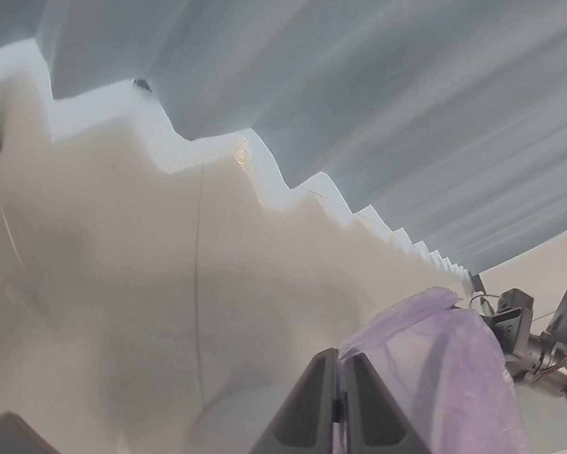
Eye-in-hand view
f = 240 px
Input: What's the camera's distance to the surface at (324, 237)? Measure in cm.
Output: About 50.6 cm.
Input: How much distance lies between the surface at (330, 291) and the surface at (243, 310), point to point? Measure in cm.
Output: About 19.4 cm.
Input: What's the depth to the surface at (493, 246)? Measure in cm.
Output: About 100.9 cm.
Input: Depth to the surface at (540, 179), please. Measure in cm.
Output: About 50.0 cm.
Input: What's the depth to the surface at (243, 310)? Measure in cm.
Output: About 30.4 cm.
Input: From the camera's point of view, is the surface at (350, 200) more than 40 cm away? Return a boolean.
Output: True
